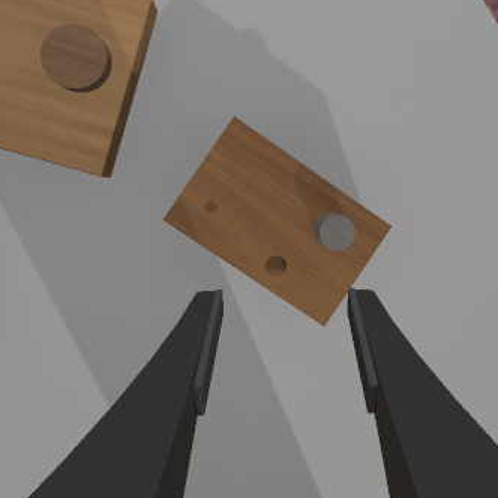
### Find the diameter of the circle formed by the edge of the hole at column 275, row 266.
approximately 1 cm

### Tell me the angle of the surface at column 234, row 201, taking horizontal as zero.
approximately 0 deg

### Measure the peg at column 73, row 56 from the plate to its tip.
approximately 1 cm

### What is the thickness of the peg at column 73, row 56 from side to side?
approximately 3 cm

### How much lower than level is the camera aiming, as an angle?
approximately 83 deg

